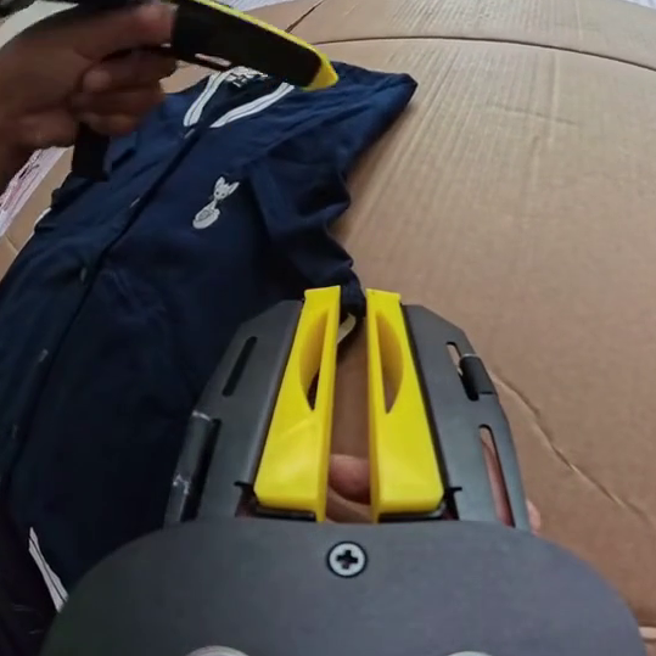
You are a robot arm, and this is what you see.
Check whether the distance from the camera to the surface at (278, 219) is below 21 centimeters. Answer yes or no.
no
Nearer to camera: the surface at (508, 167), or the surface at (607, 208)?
the surface at (607, 208)
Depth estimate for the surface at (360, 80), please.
42.5 centimeters
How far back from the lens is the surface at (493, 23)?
40.6 centimeters
